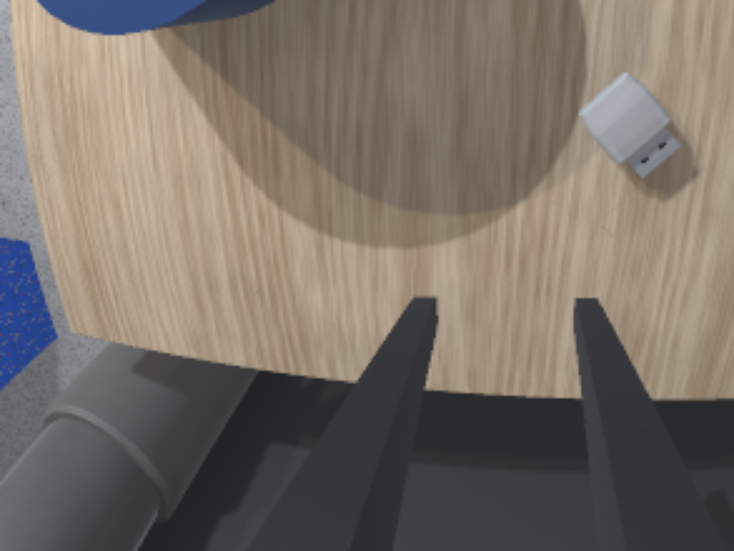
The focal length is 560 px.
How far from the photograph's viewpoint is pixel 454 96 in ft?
0.538

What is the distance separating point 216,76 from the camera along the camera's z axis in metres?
0.181

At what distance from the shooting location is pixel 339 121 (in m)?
0.177

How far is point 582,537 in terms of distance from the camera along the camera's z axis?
26.7 centimetres

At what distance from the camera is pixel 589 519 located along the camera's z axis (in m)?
0.277

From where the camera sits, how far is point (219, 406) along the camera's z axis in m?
0.332

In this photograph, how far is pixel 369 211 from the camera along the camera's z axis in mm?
189

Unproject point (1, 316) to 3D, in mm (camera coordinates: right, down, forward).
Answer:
(-936, 128, 1235)

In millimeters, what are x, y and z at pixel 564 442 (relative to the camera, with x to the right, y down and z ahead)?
(121, 109, 334)

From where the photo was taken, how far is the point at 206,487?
322mm
